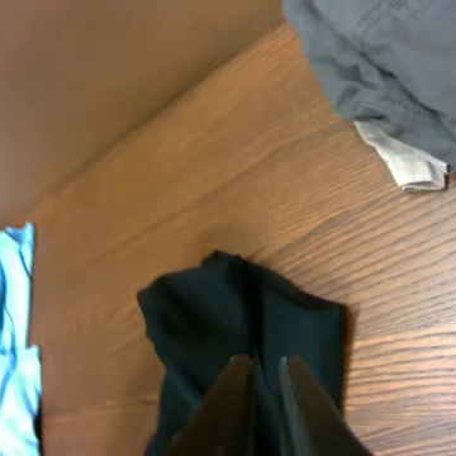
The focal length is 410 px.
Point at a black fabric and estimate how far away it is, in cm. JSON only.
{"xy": [224, 310], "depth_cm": 38.7}
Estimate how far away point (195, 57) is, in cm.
53.0
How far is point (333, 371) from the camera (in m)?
0.359
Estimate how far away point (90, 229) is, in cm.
64.2
